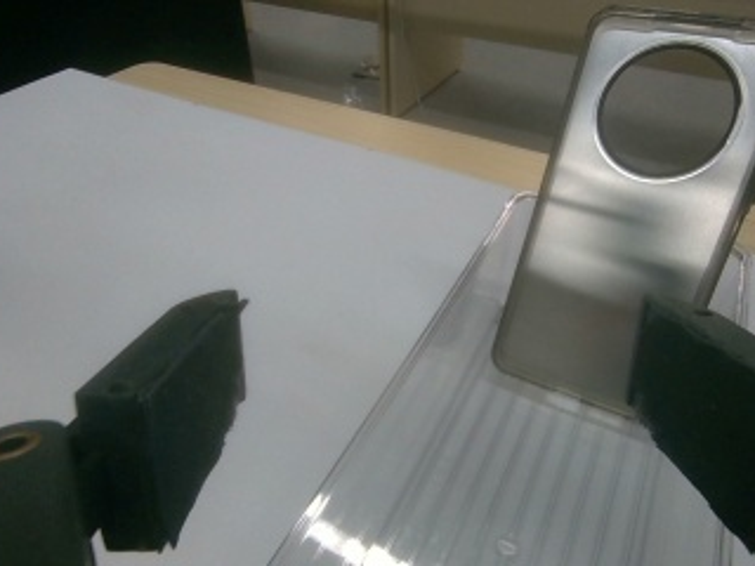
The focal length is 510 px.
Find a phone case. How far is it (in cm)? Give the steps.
Pixel: (633, 222)
Edges: (547, 165), (737, 230)
Apparent size = √((737 − 547)² + (230 − 165)²) = 201 px
Real size ≈ 8.0 cm
Distance = focal length × real size / apparent size = 510 × 8.0 / 201 = 20.3 cm
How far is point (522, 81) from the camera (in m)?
2.091
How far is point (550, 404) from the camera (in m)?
0.235
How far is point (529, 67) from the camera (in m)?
2.199
